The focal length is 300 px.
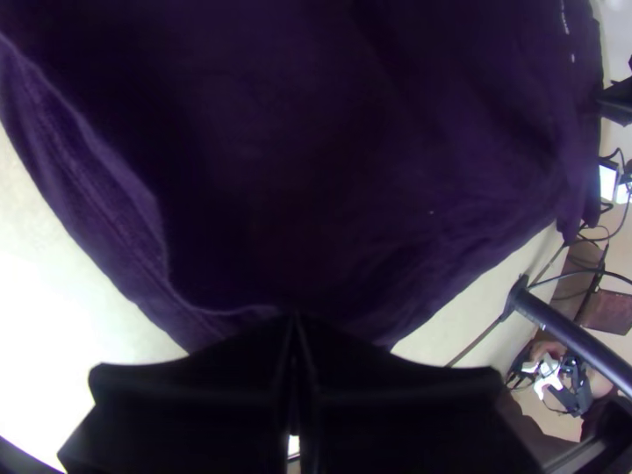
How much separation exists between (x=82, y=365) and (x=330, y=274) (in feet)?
0.420

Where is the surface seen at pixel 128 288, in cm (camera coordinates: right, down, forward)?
(-7.2, 2.0, 10.0)

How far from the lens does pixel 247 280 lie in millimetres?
116

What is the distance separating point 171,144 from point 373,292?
0.371 feet

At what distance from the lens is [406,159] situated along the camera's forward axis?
0.410ft

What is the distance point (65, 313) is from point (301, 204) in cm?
11.1

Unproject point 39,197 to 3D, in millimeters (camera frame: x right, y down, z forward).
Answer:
(-98, -15, 74)

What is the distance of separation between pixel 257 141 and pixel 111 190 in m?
0.053

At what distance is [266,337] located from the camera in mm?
75

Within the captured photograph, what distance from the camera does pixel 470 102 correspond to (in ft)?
0.426

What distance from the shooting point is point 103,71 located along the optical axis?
6.4 cm

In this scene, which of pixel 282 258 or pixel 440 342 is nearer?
pixel 282 258

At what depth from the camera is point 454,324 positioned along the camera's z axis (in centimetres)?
24.3

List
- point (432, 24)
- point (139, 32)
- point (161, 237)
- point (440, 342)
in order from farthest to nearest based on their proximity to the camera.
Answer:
point (440, 342), point (432, 24), point (161, 237), point (139, 32)

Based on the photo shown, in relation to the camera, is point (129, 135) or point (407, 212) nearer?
point (129, 135)

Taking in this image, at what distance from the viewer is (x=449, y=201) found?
14.2 centimetres

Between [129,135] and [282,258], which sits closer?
[129,135]

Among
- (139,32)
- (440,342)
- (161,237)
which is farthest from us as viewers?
(440,342)

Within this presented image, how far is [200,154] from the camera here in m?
0.091

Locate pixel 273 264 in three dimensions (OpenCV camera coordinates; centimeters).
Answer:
(-1.7, 1.1, 11.9)

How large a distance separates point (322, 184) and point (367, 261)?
4.5 centimetres

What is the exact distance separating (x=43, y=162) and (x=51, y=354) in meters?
0.090

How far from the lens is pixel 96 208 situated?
8.3 centimetres
